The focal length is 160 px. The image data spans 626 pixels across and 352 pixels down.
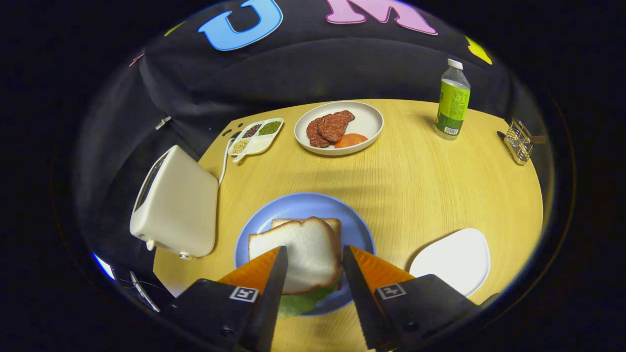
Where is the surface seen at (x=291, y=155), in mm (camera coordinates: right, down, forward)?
(-46, -51, 354)

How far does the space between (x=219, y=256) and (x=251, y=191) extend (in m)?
0.164

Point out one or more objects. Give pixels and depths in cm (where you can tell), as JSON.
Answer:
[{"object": "white plate", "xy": [369, 122], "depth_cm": 34.8}, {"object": "white bread slice", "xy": [303, 248]}, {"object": "small wire rack", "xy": [517, 142]}, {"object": "blue plate", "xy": [301, 205], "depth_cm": 24.2}, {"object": "white toaster", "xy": [175, 203], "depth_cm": 19.3}, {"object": "green-labelled bottle", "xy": [452, 101]}]

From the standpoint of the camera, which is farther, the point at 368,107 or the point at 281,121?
the point at 281,121

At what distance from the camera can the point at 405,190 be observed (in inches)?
8.76

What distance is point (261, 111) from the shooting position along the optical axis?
613mm

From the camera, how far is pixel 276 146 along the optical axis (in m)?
0.400

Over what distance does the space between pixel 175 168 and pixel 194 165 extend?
61 millimetres

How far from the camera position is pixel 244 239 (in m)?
0.216

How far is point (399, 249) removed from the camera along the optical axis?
0.169 metres

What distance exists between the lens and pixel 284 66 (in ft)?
1.371

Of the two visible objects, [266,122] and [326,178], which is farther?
[266,122]

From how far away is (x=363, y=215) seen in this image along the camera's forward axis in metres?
0.218

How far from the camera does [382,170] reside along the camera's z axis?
25.9 cm

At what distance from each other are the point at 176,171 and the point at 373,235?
0.342 metres

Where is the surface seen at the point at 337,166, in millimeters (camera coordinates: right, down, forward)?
(44, -21, 295)

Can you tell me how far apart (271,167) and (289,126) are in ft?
0.583

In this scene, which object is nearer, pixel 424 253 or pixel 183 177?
pixel 424 253
